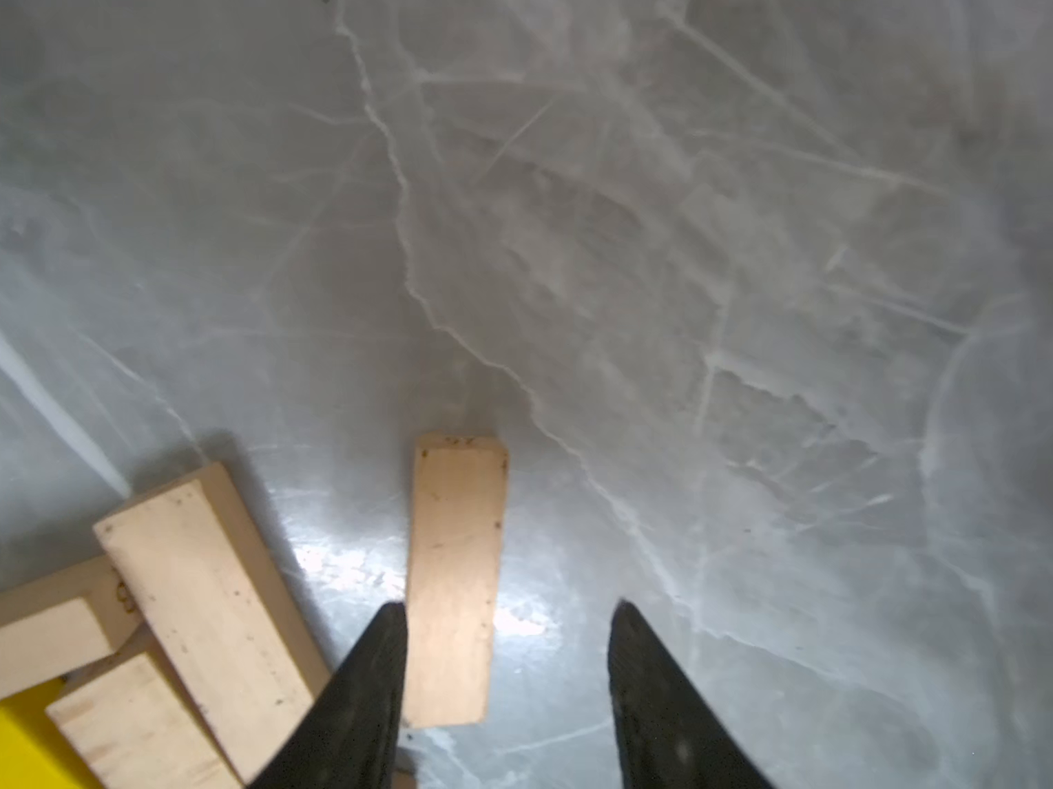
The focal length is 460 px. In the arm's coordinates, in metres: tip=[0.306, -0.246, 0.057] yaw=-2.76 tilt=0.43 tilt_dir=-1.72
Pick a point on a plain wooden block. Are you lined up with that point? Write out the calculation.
Plain wooden block: pixel (184, 546)
Spot straight below the gripper: (480, 559)
Gap right in the image ≈ -0.071 m
Gap up in the image ≈ 0.010 m
Image right, in the arm's axes = (cos(yaw), sin(yaw)) = (cos(-2.76), sin(-2.76)) = (-0.928, -0.372)
Image up, in the arm's axes = (-sin(yaw), cos(yaw)) = (0.372, -0.928)
Move = gap right × image right + gap up × image up = -0.071 × (-0.928, -0.372) + 0.010 × (0.372, -0.928) = (0.070, 0.017) m
Goal = tip + move = (0.306, -0.246) + (0.070, 0.017) = (0.376, -0.229) m
Distance to move = √(0.070² + 0.017²) = 0.072 m
Lined up (within 0.02 m)? 0.072 ≥ 0.02, so no
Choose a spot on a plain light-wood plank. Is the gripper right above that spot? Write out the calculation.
Plain light-wood plank: pixel (460, 477)
Spot straight below the gripper: (480, 559)
Gap right in the image ≈ -0.005 m
Gap up in the image ≈ 0.022 m
Image right, in the arm's axes = (cos(yaw), sin(yaw)) = (cos(-2.76), sin(-2.76)) = (-0.928, -0.372)
Image up, in the arm's axes = (-sin(yaw), cos(yaw)) = (0.372, -0.928)
Move = gap right × image right + gap up × image up = -0.005 × (-0.928, -0.372) + 0.022 × (0.372, -0.928) = (0.013, -0.019) m
Goal = tip + move = (0.306, -0.246) + (0.013, -0.019) = (0.319, -0.265) m
Distance to move = √(0.013² + (-0.019)²) = 0.023 m
Lined up (within 0.02 m)? 0.023 ≥ 0.02, so no
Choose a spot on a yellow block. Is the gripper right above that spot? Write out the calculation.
Yellow block: pixel (1, 747)
Spot straight below the gripper: (480, 559)
Gap right in the image ≈ -0.113 m
Gap up in the image ≈ -0.033 m
Image right, in the arm's axes = (cos(yaw), sin(yaw)) = (cos(-2.76), sin(-2.76)) = (-0.928, -0.372)
Image up, in the arm's axes = (-sin(yaw), cos(yaw)) = (0.372, -0.928)
Move = gap right × image right + gap up × image up = -0.113 × (-0.928, -0.372) + (-0.033) × (0.372, -0.928) = (0.093, 0.073) m
Goal = tip + move = (0.306, -0.246) + (0.093, 0.073) = (0.399, -0.173) m
Distance to move = √(0.093² + 0.073²) = 0.118 m
Lined up (within 0.02 m)? 0.118 ≥ 0.02, so no
